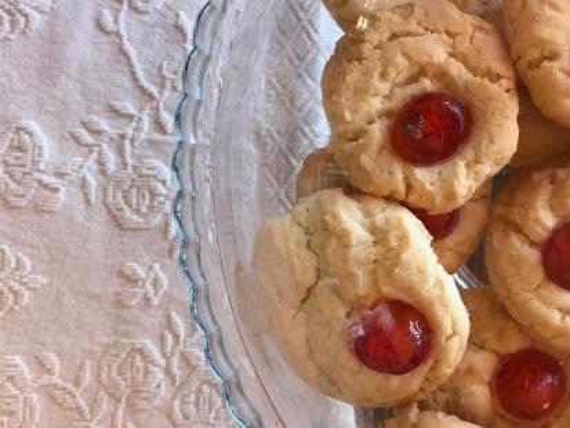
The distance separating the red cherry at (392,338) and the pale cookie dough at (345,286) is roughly 1.7 centimetres.
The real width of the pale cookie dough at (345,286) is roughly 5.4 centimetres.
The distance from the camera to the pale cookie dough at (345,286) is 32.8 centimetres.
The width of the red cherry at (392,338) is 1.8 centimetres.
